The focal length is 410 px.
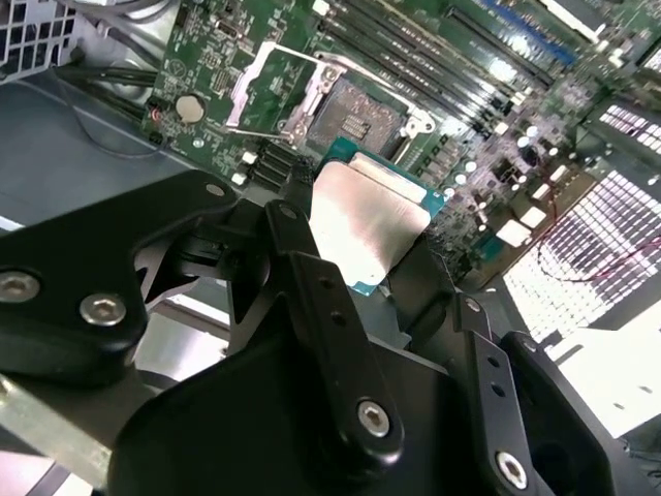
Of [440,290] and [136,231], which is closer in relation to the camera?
[136,231]

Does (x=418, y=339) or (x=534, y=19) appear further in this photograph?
(x=534, y=19)

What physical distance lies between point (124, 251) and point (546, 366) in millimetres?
101

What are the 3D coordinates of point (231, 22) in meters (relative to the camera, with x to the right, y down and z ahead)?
(-0.065, -0.150, 0.273)

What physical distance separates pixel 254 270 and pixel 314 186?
4.4 centimetres

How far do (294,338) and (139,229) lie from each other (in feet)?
0.124

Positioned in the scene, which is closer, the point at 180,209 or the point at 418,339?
the point at 180,209

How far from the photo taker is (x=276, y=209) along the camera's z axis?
107 mm

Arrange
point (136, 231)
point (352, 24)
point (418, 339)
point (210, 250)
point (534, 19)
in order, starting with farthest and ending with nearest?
point (352, 24) → point (534, 19) → point (418, 339) → point (210, 250) → point (136, 231)

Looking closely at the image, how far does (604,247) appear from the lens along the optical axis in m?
0.260

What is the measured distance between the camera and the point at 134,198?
0.089m

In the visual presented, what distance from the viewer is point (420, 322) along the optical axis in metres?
0.129

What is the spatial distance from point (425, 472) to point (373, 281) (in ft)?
0.319

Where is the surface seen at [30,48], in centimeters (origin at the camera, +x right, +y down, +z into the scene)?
(-18.5, -12.3, 25.2)

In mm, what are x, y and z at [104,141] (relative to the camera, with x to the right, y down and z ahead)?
(-161, -76, 293)

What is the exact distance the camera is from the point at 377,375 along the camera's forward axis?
0.070 m

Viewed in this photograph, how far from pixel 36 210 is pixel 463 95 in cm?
27.6

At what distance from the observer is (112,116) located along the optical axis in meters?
0.319

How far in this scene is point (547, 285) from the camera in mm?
289

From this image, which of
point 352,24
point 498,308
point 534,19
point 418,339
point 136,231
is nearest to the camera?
point 136,231

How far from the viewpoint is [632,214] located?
253 millimetres

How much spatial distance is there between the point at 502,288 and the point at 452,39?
191 mm

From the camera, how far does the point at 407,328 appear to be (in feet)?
0.438
